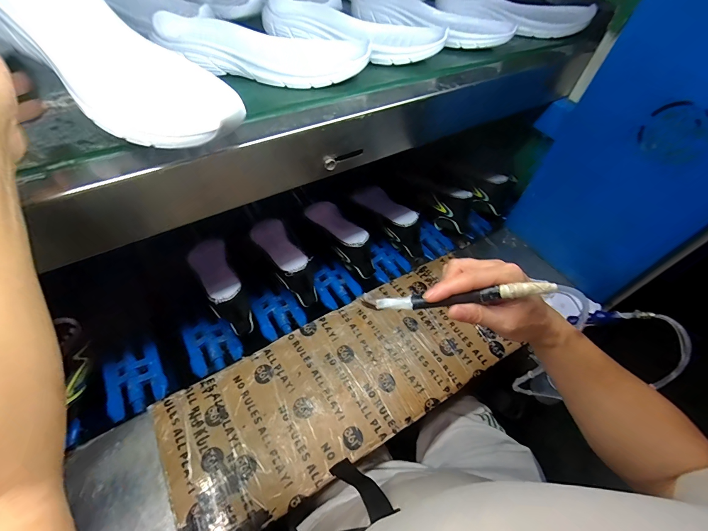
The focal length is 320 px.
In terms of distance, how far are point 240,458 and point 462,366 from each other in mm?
408

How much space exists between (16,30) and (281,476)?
584 mm

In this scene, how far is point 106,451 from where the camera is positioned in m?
0.485

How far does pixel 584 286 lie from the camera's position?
776mm

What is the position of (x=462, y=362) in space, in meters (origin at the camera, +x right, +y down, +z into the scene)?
(0.204, 0.183, 0.609)

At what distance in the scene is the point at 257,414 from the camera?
52.8 cm

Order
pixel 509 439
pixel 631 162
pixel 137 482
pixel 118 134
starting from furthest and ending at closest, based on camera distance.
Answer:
pixel 509 439, pixel 631 162, pixel 137 482, pixel 118 134

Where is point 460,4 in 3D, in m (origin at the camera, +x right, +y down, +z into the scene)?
(0.197, -0.482, 0.596)

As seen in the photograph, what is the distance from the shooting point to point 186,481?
0.472 m

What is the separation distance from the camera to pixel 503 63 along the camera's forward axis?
0.557 metres

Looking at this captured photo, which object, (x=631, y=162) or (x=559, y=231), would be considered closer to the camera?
(x=631, y=162)

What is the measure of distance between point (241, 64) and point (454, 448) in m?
0.769

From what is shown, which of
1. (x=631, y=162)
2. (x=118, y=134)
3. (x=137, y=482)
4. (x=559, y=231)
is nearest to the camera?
(x=118, y=134)

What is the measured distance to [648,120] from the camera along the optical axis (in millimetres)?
509

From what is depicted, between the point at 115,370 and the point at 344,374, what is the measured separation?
0.424m

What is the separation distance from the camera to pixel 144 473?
47.6cm

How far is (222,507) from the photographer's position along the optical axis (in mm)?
456

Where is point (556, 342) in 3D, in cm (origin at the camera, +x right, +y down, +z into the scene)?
(21.3, 8.1, 34.0)

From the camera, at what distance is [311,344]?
1.989 ft

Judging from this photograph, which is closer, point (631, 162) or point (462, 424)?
point (631, 162)

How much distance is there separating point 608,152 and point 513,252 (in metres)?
0.283

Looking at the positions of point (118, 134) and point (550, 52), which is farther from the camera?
point (550, 52)

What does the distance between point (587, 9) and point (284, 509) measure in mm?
998
